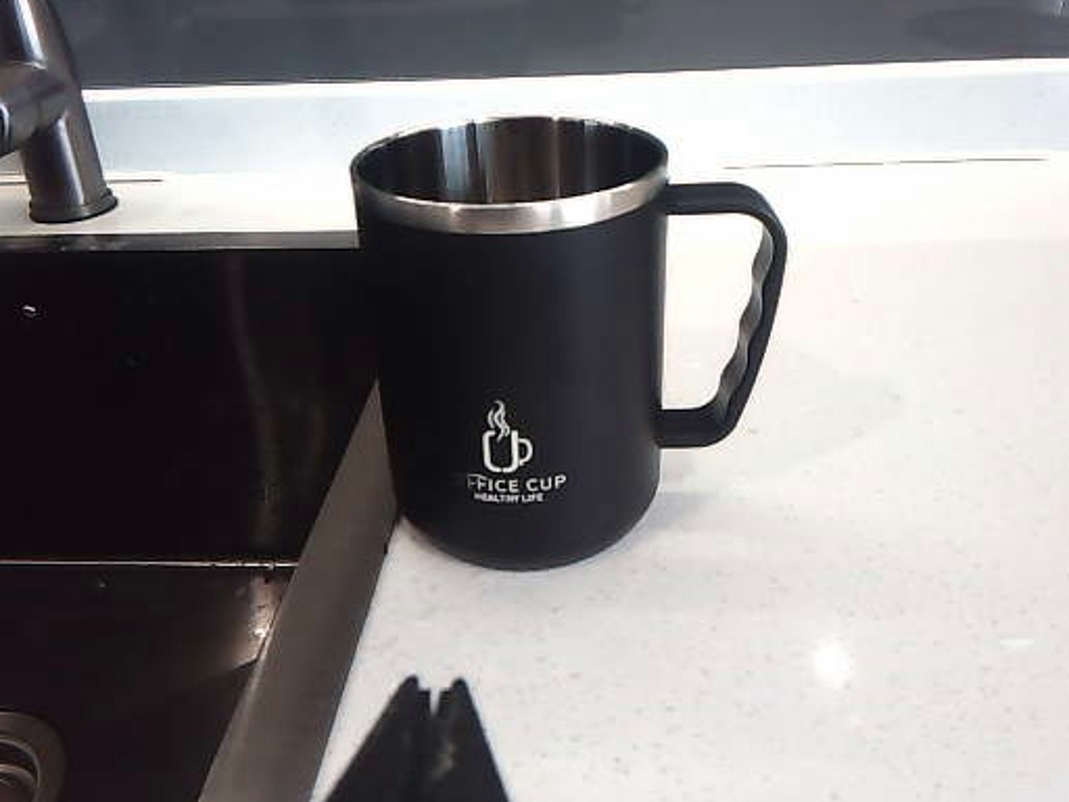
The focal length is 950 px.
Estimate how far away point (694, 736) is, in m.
0.215
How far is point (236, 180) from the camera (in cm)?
59.8
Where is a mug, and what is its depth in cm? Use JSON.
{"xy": [508, 232], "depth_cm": 21.6}
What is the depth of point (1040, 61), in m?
0.569
